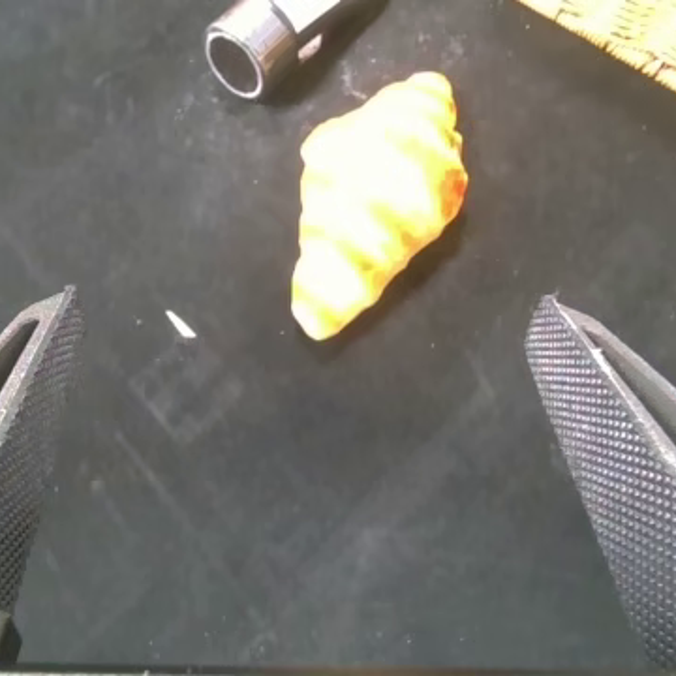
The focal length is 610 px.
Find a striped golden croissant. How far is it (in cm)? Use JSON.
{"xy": [384, 175], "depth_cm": 28.7}
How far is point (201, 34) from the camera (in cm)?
39.1
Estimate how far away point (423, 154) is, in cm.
28.9
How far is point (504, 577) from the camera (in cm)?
26.8
